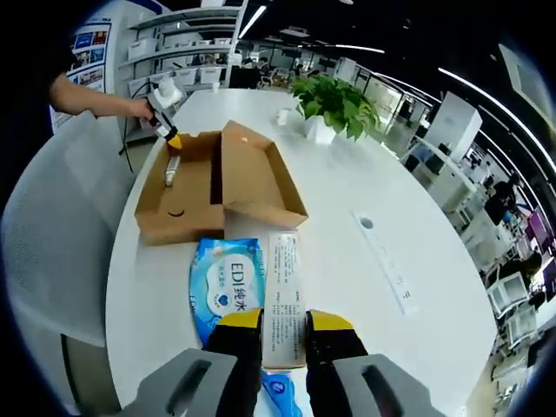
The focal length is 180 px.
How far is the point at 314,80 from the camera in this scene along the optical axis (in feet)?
1.589

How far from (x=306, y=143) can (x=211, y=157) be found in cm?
38.2

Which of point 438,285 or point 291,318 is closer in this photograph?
point 291,318

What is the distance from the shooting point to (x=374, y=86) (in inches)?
165.48

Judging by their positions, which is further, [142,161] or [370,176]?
[142,161]

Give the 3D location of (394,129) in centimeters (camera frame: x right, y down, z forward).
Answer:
(331.7, -284.8, 431.7)

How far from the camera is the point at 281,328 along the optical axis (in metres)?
0.099

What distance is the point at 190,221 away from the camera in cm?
26.4

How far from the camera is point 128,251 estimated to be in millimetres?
256

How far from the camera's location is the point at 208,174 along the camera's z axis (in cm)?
43.3

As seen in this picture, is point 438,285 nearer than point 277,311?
No

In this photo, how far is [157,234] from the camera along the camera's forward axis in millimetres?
263

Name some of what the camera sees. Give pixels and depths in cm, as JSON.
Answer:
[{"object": "paper strip", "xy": [284, 294], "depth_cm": 11.7}, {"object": "blue wipes pack", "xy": [228, 287], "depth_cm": 24.1}]

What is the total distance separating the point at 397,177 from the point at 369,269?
576 millimetres

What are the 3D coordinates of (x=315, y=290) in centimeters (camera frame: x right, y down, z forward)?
(5.3, 11.7, 30.4)

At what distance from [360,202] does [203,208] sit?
0.423 metres

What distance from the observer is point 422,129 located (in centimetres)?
350.3

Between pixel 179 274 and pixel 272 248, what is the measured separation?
0.704 feet
